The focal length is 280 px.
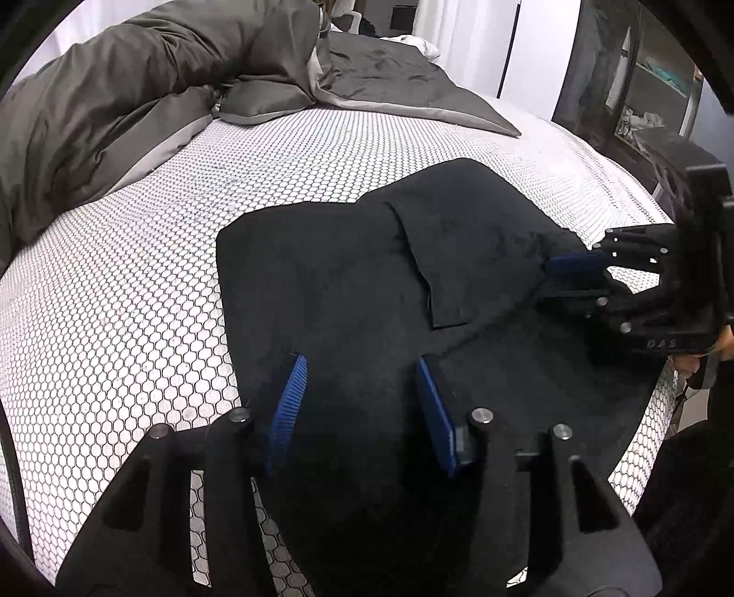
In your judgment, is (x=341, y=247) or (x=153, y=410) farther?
(x=341, y=247)

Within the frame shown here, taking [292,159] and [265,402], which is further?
[292,159]

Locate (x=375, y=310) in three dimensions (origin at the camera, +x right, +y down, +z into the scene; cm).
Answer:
(0.8, 1.0, 15.6)

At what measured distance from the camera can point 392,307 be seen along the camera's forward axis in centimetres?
15.8

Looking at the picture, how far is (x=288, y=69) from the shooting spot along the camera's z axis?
0.42m

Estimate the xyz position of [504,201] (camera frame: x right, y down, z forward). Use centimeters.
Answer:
(13.8, -8.7, 23.8)

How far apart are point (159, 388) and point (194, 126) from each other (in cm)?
43.4

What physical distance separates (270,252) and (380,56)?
750 mm

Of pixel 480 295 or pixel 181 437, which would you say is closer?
pixel 181 437

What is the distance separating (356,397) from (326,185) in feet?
0.75

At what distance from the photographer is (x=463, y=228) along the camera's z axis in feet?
0.67

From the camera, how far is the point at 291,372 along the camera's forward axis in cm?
11.0

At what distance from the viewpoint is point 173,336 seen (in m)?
0.15

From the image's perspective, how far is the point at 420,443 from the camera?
11.3 cm

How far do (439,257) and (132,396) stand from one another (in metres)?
0.21

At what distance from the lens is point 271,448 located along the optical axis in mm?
70

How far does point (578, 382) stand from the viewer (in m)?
0.13
